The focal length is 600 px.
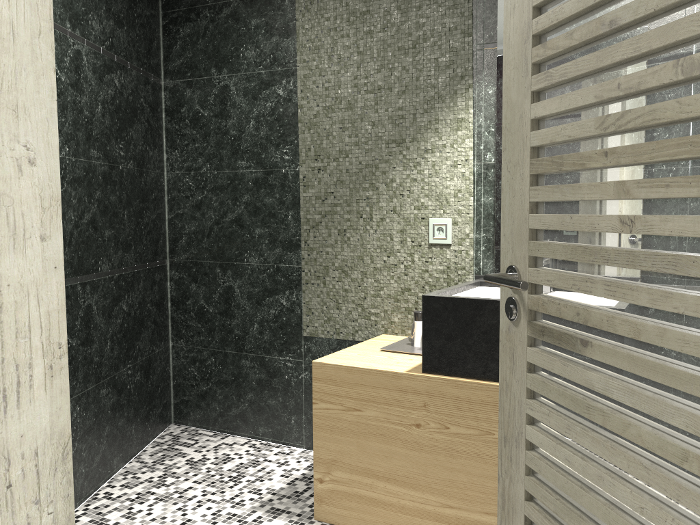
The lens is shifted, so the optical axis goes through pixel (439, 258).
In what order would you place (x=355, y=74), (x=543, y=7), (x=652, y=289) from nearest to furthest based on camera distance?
(x=652, y=289), (x=543, y=7), (x=355, y=74)

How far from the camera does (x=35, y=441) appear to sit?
0.73m

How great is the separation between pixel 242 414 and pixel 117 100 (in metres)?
1.93

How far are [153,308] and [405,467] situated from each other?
6.65 ft

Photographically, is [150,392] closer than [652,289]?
No

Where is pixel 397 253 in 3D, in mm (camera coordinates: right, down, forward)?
(-222, -22, 3154)

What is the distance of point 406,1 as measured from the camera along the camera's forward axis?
3035mm

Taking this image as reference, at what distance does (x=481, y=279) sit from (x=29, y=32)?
2.40 m

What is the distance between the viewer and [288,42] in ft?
11.0

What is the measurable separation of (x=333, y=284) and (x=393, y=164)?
0.75 meters

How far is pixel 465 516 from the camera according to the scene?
2.39 meters

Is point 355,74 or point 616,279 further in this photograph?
point 355,74

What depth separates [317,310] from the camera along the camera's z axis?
338 cm

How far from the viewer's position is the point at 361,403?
2.55 m

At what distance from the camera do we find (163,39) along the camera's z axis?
371 cm

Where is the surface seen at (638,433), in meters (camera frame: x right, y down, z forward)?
(0.37, 0.33, 1.12)

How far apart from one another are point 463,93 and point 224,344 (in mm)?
2108

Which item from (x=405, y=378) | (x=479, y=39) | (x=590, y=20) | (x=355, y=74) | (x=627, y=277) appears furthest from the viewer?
(x=355, y=74)

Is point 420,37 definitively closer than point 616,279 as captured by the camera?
No

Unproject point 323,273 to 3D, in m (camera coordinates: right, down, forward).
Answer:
(-0.65, 0.08, 3.35)

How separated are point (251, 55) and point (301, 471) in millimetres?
2351

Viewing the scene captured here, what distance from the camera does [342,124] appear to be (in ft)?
10.6

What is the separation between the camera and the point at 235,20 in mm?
3482
